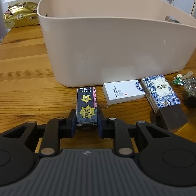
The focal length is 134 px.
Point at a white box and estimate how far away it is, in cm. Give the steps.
Pixel: (122, 91)
Edge pixels: (121, 81), (125, 102)
Apparent span = √((125 - 121)² + (102 - 81)²) = 21 px
Real span ≈ 3.2 cm
Depth = focal length · real span / apparent span = 134 · 3.2 / 21 = 20.4 cm
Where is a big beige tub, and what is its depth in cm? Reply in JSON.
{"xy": [122, 50], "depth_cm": 15.2}
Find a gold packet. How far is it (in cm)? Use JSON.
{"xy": [20, 14], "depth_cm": 36.0}
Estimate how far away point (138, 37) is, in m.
0.14
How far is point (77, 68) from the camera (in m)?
0.17
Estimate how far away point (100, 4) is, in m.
0.28
